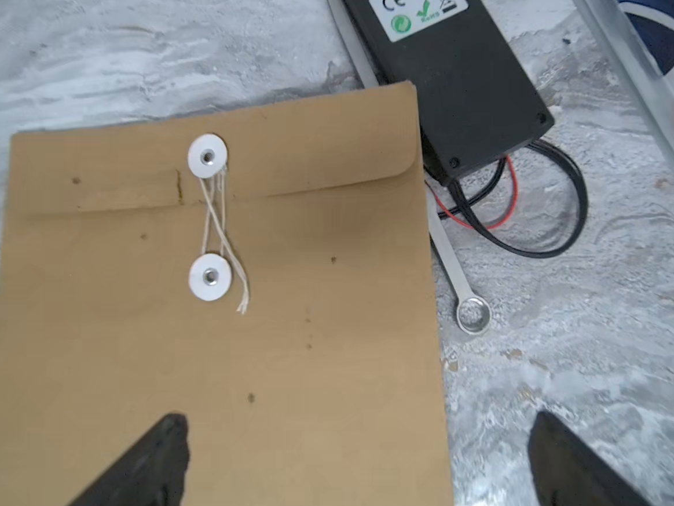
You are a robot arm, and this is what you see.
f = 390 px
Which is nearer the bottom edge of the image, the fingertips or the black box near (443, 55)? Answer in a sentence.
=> The fingertips are nearer the bottom of the image than the black box near (443, 55).
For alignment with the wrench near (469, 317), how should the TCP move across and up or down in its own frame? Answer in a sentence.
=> The sideways and vertical offset from the gripper's axis to the wrench near (469, 317) is 59 mm right and 58 mm down.
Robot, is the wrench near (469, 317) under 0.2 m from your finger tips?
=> yes
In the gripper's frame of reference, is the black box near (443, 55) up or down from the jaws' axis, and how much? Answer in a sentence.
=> The up/down offset of the black box near (443, 55) from the tool axis, in the gripper's frame, is 65 mm up.
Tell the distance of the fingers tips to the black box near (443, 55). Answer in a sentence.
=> From the fingertips, the distance to the black box near (443, 55) comes to 196 mm.
